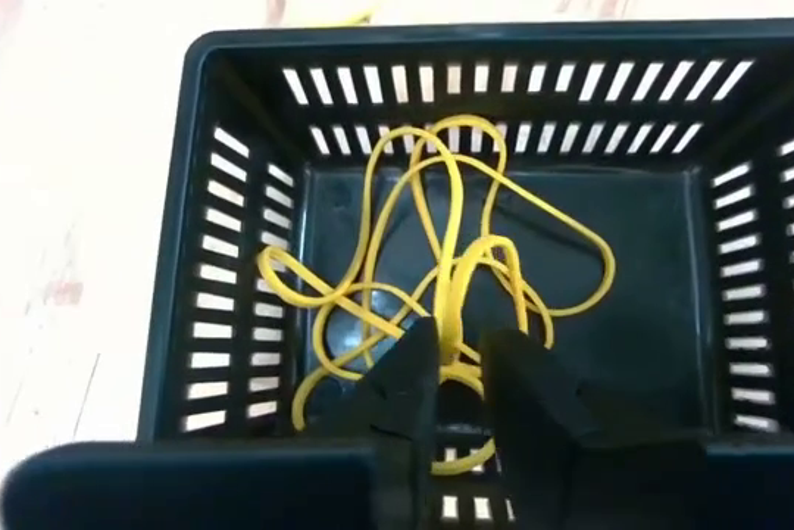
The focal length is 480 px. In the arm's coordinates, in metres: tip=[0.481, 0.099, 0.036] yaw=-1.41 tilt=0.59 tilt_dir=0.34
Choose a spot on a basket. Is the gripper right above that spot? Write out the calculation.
Basket: at (694, 131)
Going straight down, the gripper lands at: (471, 349)
Offset right in the picture: about 0.066 m
Offset up in the picture: about 0.061 m
Picture right, in the arm's axes = (cos(yaw), sin(yaw)) = (cos(-1.41), sin(-1.41)) = (0.160, -0.987)
Picture up, in the arm's axes = (-sin(yaw), cos(yaw)) = (0.987, 0.160)
Move = offset right * picture right + offset up * picture up = 0.066 * (0.160, -0.987) + 0.061 * (0.987, 0.160) = (0.071, -0.055) m
Target = tip + move = (0.481, 0.099) + (0.071, -0.055) = (0.552, 0.044) m
Length of the move = sqrt(0.071^2 + (-0.055)^2) = 0.090 m
Lined up (within 0.02 m)? 0.090 >= 0.02, so no
